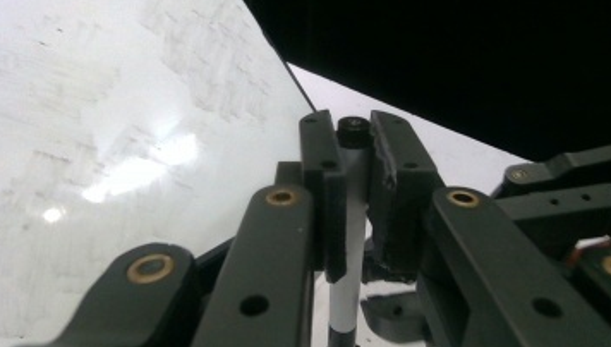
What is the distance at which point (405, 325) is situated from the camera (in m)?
0.11

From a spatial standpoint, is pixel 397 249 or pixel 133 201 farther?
pixel 133 201

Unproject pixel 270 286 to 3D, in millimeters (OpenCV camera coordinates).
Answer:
(-5, 17, 57)

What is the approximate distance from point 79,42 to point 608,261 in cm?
24.0

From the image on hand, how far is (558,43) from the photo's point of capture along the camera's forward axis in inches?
33.15

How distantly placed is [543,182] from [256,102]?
7.32 inches

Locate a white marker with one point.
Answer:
[352,251]

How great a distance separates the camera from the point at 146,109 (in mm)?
215

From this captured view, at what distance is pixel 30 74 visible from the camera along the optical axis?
186 mm

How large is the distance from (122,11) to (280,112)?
114 millimetres

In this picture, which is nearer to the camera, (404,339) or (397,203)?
(397,203)

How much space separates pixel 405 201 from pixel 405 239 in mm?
12

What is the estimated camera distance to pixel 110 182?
192 millimetres

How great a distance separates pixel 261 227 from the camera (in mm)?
70

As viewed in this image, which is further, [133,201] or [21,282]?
[133,201]

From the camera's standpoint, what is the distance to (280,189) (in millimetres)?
82

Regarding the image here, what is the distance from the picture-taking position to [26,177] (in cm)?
17.2

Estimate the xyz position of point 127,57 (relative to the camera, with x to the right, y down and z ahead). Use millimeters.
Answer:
(-101, -66, 219)
